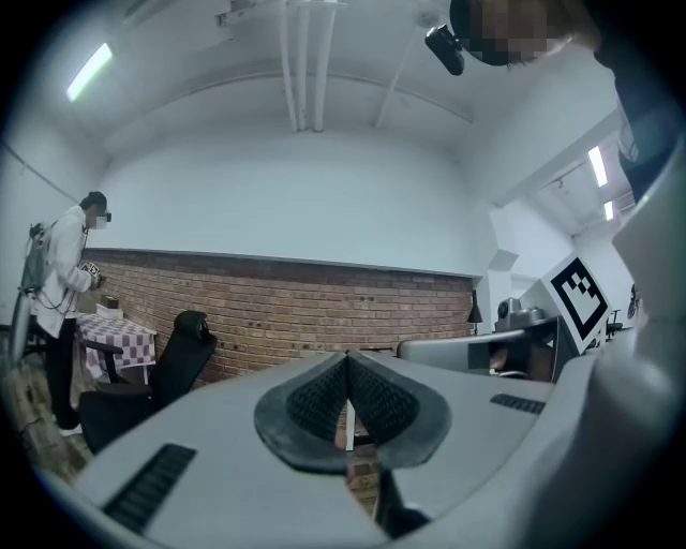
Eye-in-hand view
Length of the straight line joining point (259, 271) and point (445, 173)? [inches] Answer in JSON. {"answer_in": 80.9}
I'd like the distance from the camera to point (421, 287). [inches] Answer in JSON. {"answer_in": 49.8}
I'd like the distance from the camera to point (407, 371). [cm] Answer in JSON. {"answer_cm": 6.9}
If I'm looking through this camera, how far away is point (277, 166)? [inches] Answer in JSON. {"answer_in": 45.6}
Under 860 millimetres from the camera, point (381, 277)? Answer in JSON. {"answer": false}
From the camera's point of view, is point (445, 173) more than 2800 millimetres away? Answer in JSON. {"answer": false}
